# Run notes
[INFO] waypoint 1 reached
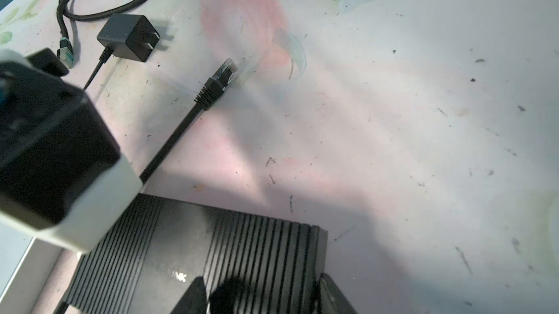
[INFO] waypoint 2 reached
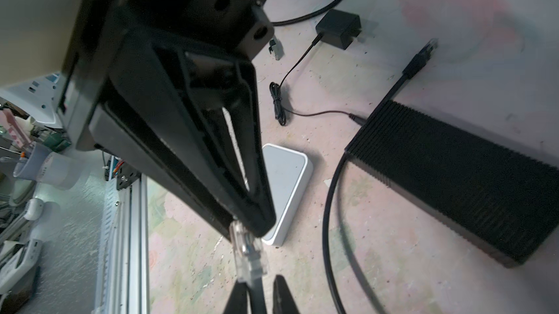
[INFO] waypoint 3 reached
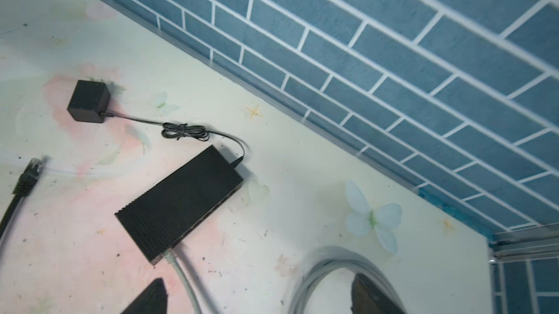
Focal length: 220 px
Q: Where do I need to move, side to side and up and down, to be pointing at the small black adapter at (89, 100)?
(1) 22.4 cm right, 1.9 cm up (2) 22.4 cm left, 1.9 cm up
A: (2) 22.4 cm left, 1.9 cm up
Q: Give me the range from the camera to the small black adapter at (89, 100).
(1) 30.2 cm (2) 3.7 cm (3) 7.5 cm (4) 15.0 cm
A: (1) 30.2 cm
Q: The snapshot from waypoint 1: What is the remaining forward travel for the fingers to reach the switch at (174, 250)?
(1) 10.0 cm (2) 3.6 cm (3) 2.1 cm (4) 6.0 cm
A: (3) 2.1 cm
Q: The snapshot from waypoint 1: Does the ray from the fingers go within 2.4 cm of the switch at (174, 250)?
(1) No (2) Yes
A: (1) No
